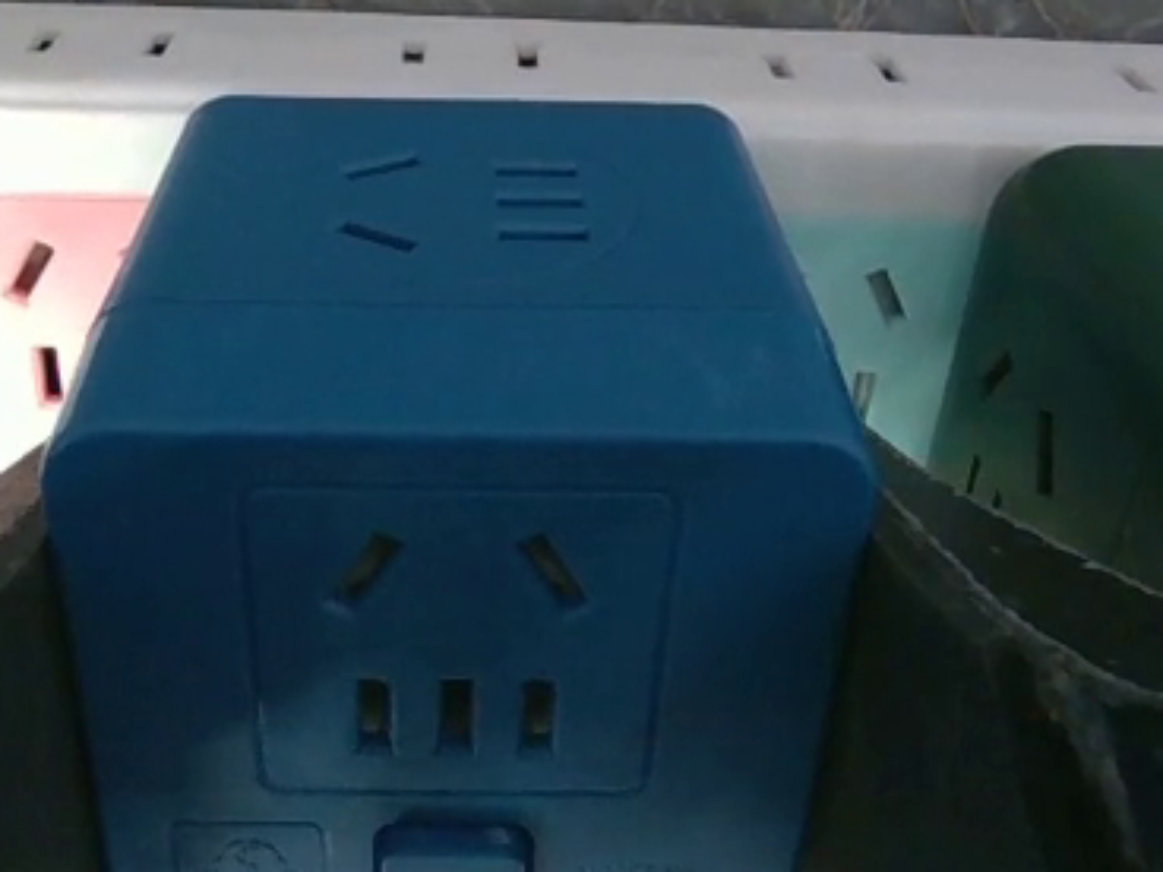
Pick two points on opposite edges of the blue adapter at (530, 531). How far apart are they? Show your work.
Real span ≈ 5.9 cm
Edge pixels: (51, 526), (863, 536)
Apparent span = √((863 − 51)² + (536 − 526)²) = 812 px
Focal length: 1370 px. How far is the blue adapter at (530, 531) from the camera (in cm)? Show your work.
Depth = focal length × real span / apparent span = 1370 × 5.9 / 812 = 10.0 cm
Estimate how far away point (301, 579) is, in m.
0.10
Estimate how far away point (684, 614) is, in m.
0.10
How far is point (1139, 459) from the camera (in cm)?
11.3
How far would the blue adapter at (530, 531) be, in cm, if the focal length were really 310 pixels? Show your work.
Depth = focal length × real span / apparent span = 310 × 5.9 / 812 = 2.3 cm
